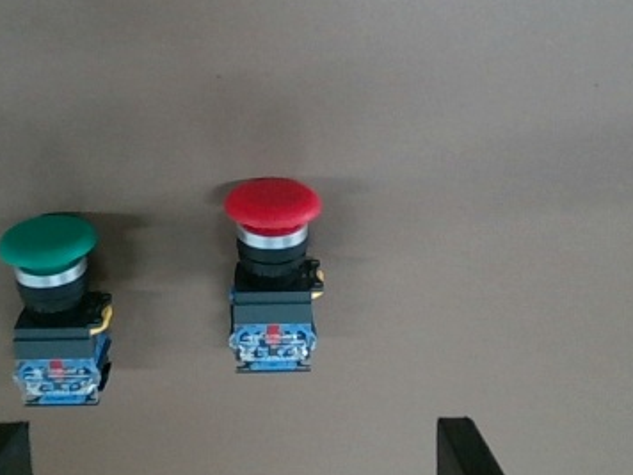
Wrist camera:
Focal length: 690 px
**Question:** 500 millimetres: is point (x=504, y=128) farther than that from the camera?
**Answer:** Nope.

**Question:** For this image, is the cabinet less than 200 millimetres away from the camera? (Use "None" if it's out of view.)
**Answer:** None

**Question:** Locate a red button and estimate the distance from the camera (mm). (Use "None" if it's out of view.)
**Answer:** (x=272, y=274), 282 millimetres

